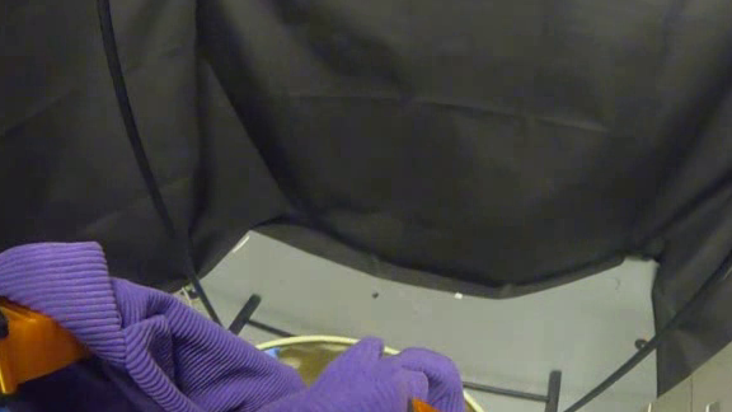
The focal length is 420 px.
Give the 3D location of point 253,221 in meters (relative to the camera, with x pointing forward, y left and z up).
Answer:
(1.320, 0.375, -0.058)

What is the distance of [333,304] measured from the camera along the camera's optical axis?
3.912ft

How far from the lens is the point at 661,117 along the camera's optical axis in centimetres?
78.8

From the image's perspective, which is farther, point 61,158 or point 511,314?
point 511,314

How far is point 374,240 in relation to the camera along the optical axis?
122.7cm

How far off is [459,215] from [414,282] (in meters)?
0.288

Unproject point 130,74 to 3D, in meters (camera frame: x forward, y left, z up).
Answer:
(0.821, 0.576, 0.363)

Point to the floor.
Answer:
(468, 336)

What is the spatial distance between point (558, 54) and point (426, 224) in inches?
24.85

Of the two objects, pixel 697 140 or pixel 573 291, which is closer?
pixel 697 140

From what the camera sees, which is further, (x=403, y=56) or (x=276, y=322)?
(x=276, y=322)

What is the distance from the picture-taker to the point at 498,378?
939 mm

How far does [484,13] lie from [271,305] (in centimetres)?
108.7

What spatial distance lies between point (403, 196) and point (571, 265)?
58.0 cm

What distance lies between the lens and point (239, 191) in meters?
1.243

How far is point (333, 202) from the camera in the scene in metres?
1.179

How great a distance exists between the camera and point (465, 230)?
1.117 metres

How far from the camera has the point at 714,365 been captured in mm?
371
